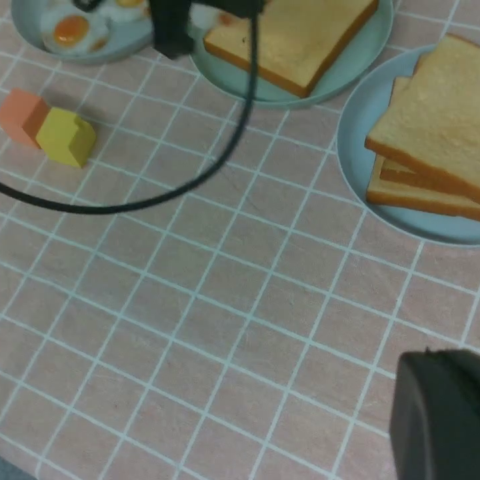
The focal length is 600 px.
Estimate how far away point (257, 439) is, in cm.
42.2
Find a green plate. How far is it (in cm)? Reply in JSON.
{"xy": [225, 75], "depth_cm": 55.8}
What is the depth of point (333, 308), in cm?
45.1
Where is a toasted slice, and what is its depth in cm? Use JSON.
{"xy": [477, 124], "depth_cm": 43.6}
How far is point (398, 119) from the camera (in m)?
0.45
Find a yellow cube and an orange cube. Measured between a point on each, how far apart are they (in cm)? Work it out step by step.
Yellow cube: pixel (65, 137), depth: about 52.1 cm
Orange cube: pixel (21, 115), depth: about 54.0 cm
Gap across the image: about 4.9 cm
Depth gap = 54.0 - 52.1 = 1.9 cm
Distance = sqrt(gap across the image^2 + depth gap^2) = sqrt(4.9^2 + 1.9^2) = 5.3 cm
